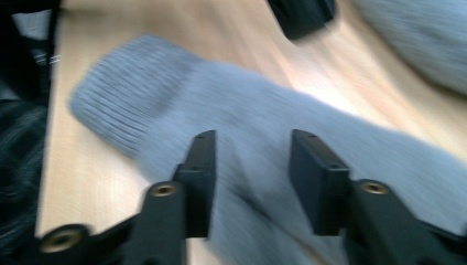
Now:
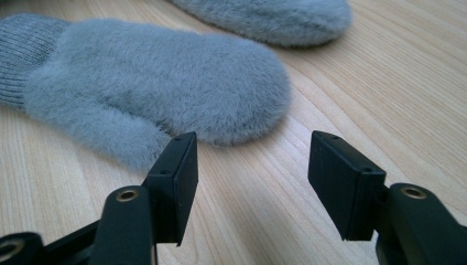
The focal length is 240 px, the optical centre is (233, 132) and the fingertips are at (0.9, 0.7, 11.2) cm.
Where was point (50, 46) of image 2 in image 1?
[176, 91]
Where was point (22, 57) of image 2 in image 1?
[144, 100]
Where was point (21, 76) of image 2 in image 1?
[140, 125]
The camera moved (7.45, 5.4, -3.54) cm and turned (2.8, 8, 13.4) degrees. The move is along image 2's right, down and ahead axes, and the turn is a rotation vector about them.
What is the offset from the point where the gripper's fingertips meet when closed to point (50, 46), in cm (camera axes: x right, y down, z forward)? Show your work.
Match in image 1: (176, 91)
Lens distortion: small
Corrected for the turn = (176, 91) rotated by (-2.8, -8, -13.4) degrees = (133, 120)
Disparity in x = 133 − 50 = 83 px
Pixels from centre = 133 − 233 = -100 px
Depth = (focal length × move right − pixels from centre × move ahead) / disparity = (240 × 7.45 − (-100) × (-3.54)) / 83 = (1788 − 354) / 83 = 1434 / 83 = 17.3 cm
Right of the camera = (x − centre x) × depth / focal length = (50 − 233) × 17.3 / 240 = -13.2 cm
Down from the camera = (y − centre y) × depth / focal length = (46 − 132) × 17.3 / 240 = -6.2 cm
Offset = (right, down, depth) − fingertips = (-13.2, -6.2, 17.3) − (0.9, 0.7, 11.2) = (-14.1, -6.9, 6.1) cm
Would the fingertips close on that exact spot? no
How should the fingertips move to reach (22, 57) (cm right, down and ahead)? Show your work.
Match in image 1: (144, 100)
Lens distortion: small
Corrected for the turn = (144, 100) rotated by (-2.8, -8, -13.4) degrees = (100, 137)
Disparity in y = 137 − 57 = 80 px
Pixels from centre = 137 − 132 = 5 px
Depth = (focal length × move down − pixels from centre × move ahead) / disparity = (240 × 5.4 − 5 × (-3.54)) / 80 = (1296 − (-17.7)) / 80 = 1313.7 / 80 = 16.4 cm
Right of the camera = (x − centre x) × depth / focal length = (22 − 233) × 16.4 / 240 = -14.4 cm
Down from the camera = (y − centre y) × depth / focal length = (57 − 132) × 16.4 / 240 = -5.1 cm
Offset = (right, down, depth) − fingertips = (-14.4, -5.1, 16.4) − (0.9, 0.7, 11.2) = (-15.3, -5.8, 5.2) cm
Would the fingertips close on that exact spot? no
